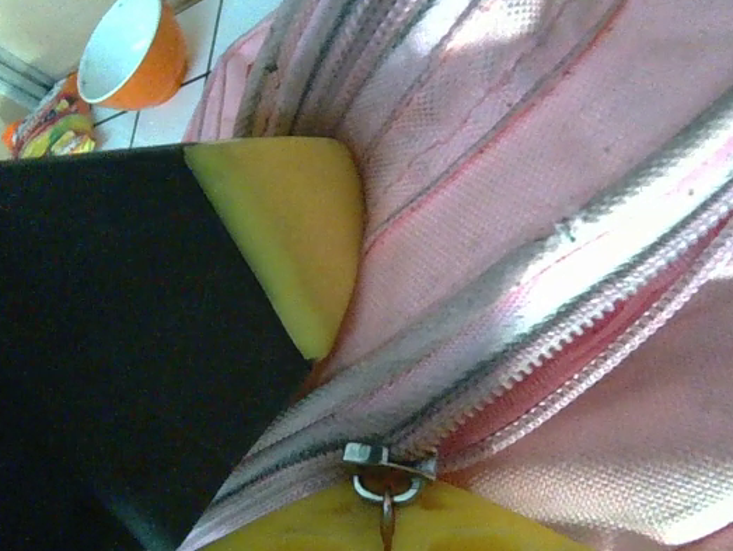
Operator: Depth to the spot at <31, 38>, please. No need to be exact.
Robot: Roughly 686 millimeters from the viewpoint.
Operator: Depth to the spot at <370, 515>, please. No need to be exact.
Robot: Roughly 74 millimeters from the viewpoint.
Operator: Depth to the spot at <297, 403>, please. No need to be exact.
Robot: Roughly 84 millimeters from the viewpoint.
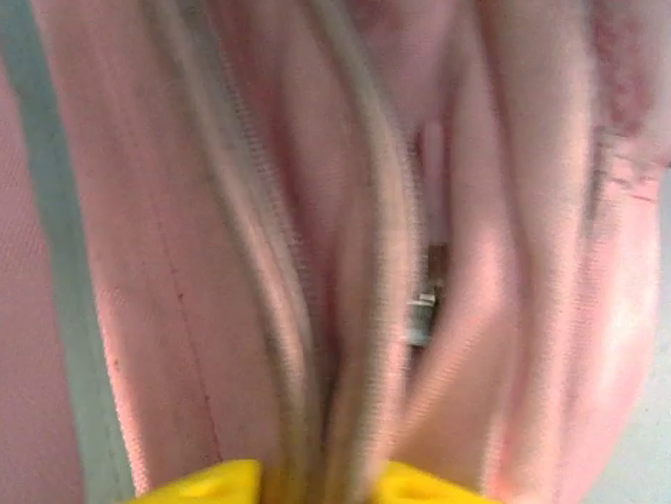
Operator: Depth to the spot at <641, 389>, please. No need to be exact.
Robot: Roughly 148 millimeters from the viewpoint.
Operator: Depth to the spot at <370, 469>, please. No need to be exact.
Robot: Roughly 78 millimeters from the viewpoint.
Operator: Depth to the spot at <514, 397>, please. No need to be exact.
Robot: Roughly 85 millimeters from the viewpoint.
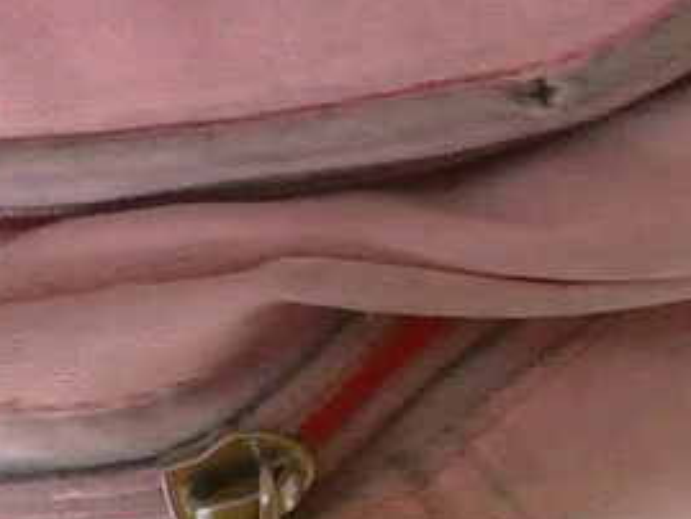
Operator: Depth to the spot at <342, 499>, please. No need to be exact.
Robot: Roughly 101 millimeters from the viewpoint.
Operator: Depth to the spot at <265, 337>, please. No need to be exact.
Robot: Roughly 96 millimeters from the viewpoint.
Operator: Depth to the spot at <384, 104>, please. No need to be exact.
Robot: Roughly 97 millimeters from the viewpoint.
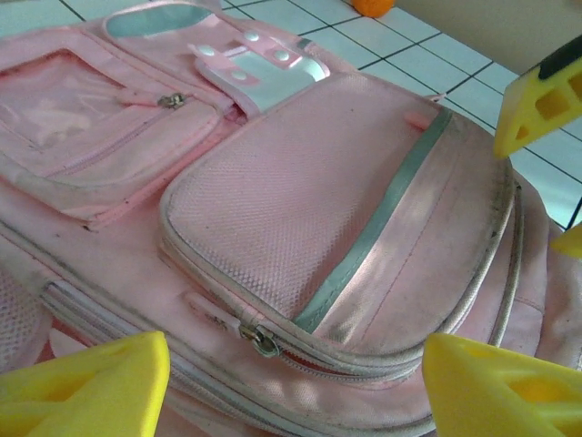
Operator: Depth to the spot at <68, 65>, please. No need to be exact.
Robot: Roughly 238 millimeters from the viewpoint.
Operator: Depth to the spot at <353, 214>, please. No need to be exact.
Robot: Roughly 182 millimeters from the viewpoint.
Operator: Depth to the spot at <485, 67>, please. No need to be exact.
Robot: Roughly 560 millimeters from the viewpoint.
